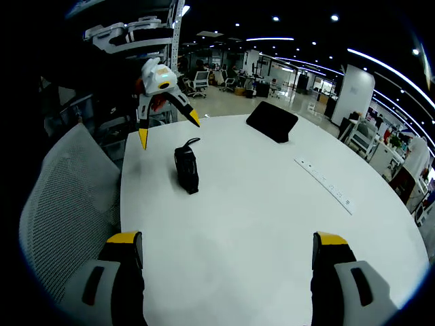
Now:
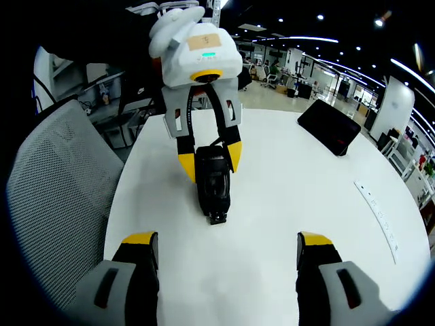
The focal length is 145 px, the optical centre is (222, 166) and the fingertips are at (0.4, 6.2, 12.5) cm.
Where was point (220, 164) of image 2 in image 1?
[189, 155]
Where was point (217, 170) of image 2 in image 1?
[188, 159]
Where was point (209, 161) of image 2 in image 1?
[183, 155]
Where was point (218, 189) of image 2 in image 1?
[190, 168]
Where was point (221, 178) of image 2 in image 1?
[191, 162]
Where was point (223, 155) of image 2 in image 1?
[191, 150]
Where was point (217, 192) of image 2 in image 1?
[190, 170]
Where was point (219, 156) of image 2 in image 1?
[189, 151]
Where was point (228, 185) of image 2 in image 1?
[195, 166]
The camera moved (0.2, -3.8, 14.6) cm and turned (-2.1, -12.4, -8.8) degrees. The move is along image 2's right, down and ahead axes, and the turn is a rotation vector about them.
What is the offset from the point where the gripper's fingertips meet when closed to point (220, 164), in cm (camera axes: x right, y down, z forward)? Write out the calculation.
Match in image 1: (189, 155)
Lens distortion: small
Without the rotation = (189, 155) rotated by (2.1, 12.4, 8.8) degrees = (223, 148)
Shift in y = 148 - 164 = -16 px
Pixels from centre = 148 - 166 = -18 px
Depth = (focal length · move down - pixels from centre · move ahead) / shift = (145 · (-3.8) - (-18) · 14.6) / (-16) = (-551 - (-262.8)) / (-16) = -288.2 / (-16) = 18.0 cm
Right of the camera = (x - centre x) · depth / focal length = (220 - 222) · 18.0 / 145 = -0.2 cm
Down from the camera = (y - centre y) · depth / focal length = (164 - 166) · 18.0 / 145 = -0.2 cm
Offset = (right, down, depth) - fingertips = (-0.2, -0.2, 18.0) - (0.4, 6.2, 12.5) = (-0.6, -6.4, 5.5) cm
Would closing now pinch that exact spot? no
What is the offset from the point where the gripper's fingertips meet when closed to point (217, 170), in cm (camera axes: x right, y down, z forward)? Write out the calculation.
Match in image 1: (188, 159)
Lens distortion: small
Without the rotation = (188, 159) rotated by (2.1, 12.4, 8.8) degrees = (222, 151)
Shift in y = 151 - 170 = -19 px
Pixels from centre = 151 - 166 = -15 px
Depth = (focal length · move down - pixels from centre · move ahead) / shift = (145 · (-3.8) - (-15) · 14.6) / (-19) = (-551 - (-219)) / (-19) = -332 / (-19) = 17.5 cm
Right of the camera = (x - centre x) · depth / focal length = (217 - 222) · 17.5 / 145 = -0.6 cm
Down from the camera = (y - centre y) · depth / focal length = (170 - 166) · 17.5 / 145 = 0.5 cm
Offset = (right, down, depth) - fingertips = (-0.6, 0.5, 17.5) - (0.4, 6.2, 12.5) = (-1.0, -5.7, 5.0) cm
Would closing now pinch that exact spot? no
